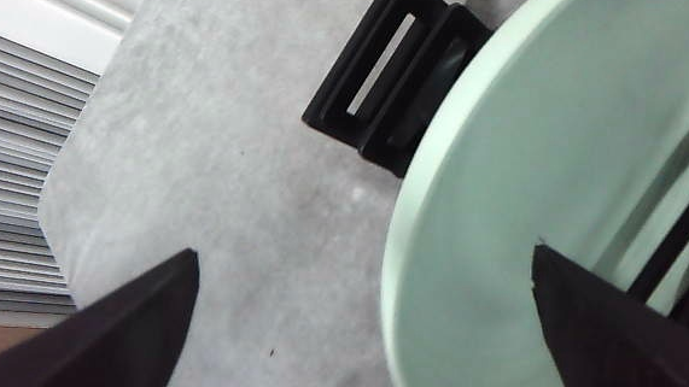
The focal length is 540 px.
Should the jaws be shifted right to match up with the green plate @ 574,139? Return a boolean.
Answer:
True
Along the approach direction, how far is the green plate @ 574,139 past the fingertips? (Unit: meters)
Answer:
Around 0.072 metres
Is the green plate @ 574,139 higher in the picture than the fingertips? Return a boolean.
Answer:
True
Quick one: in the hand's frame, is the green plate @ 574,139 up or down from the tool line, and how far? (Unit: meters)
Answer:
0.002 metres up
